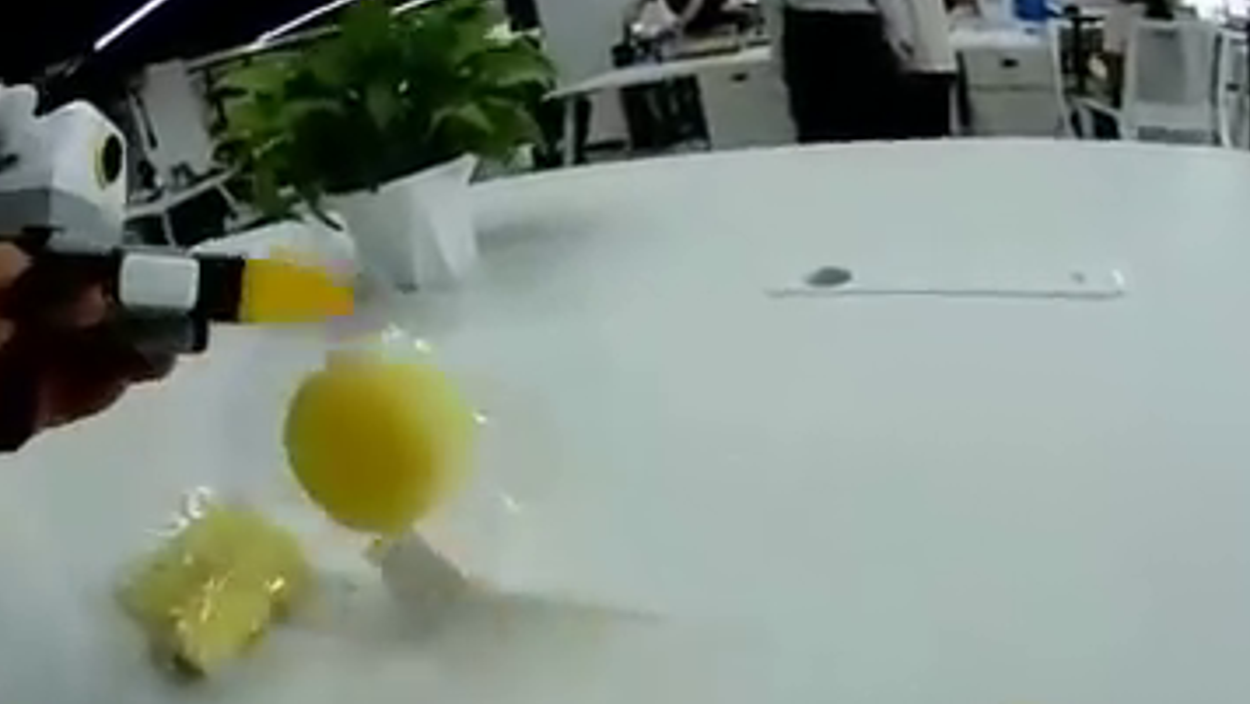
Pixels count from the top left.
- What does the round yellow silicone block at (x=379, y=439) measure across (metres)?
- about 0.078 m
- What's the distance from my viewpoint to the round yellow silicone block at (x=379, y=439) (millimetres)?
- about 289 mm
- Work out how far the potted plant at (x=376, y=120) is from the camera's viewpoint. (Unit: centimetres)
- about 68.9 cm
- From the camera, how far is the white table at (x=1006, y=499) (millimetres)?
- about 301 mm
